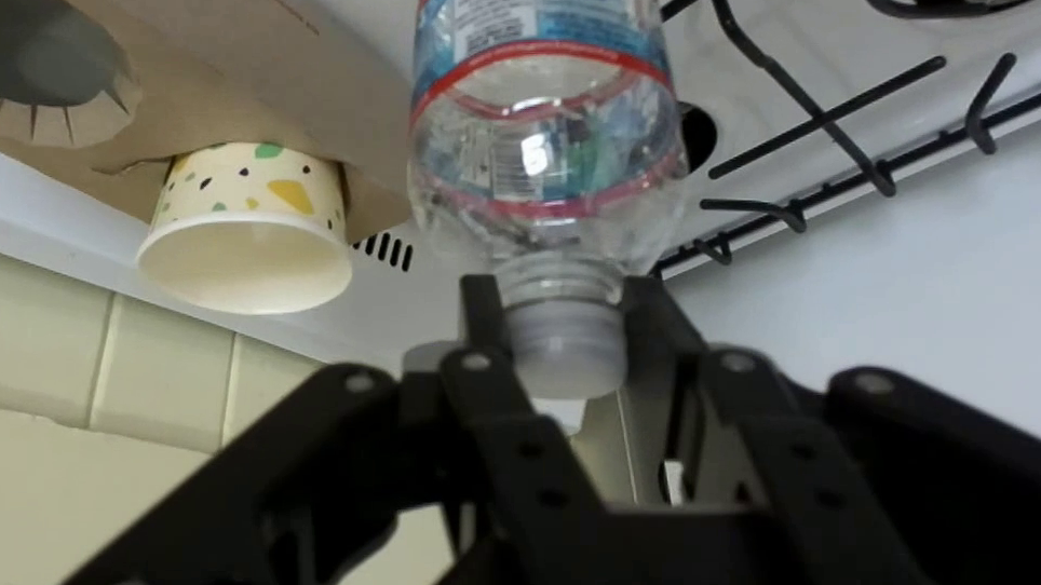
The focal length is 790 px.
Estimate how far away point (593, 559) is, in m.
0.076
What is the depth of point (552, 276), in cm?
17.1
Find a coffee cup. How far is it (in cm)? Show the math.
Pixel: (252, 189)
Opposite edges: (149, 228), (347, 228)
Apparent size = 347 − 149 = 198 px
Physical size ≈ 7.8 cm
Distance = focal length × physical size / apparent size = 790 × 7.8 / 198 = 31.1 cm
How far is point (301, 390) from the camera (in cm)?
11.8
